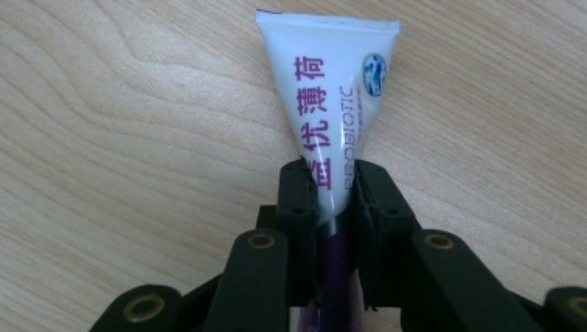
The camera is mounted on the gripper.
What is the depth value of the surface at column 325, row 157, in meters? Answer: 0.089
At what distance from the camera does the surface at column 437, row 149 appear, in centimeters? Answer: 12.2
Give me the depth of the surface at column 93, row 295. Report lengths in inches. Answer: 4.7
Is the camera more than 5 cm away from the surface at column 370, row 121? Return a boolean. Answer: true
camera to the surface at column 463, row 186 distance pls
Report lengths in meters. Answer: 0.121
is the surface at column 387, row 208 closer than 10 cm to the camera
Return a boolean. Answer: true
